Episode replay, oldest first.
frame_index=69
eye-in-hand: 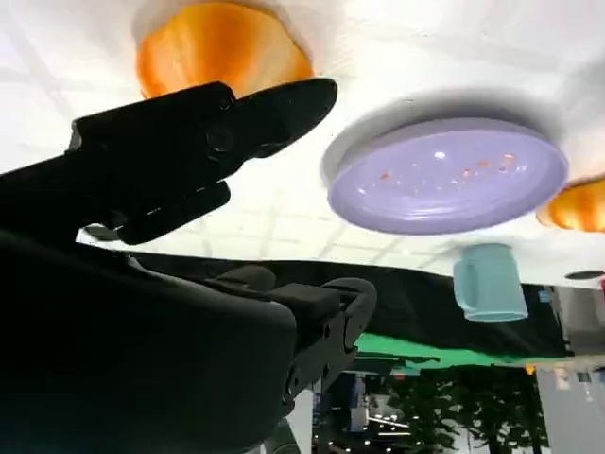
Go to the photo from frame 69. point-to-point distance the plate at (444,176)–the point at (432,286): 63.0 cm
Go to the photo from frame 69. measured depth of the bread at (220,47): 19.2 cm
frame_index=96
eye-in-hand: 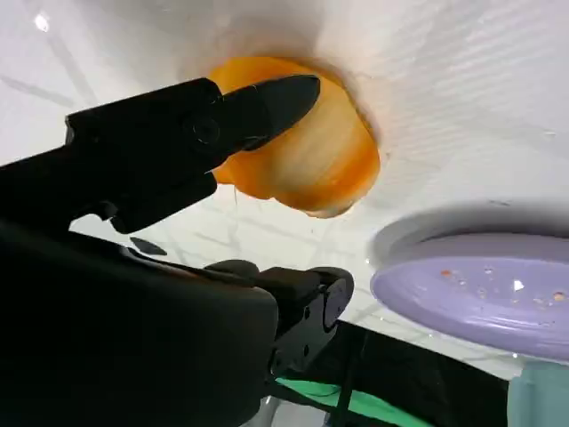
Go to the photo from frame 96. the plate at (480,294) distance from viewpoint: 26.5 cm
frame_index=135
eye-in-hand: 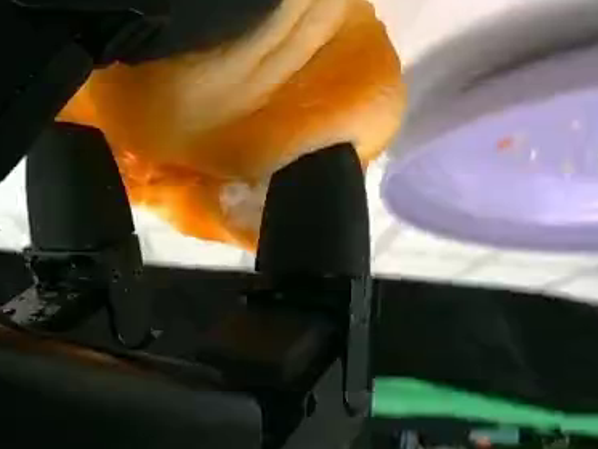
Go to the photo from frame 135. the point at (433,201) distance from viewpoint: 30.1 cm
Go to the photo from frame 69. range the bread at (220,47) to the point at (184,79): 2.9 cm
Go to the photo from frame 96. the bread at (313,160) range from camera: 13.6 cm
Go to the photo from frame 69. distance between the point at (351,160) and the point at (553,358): 106.7 cm
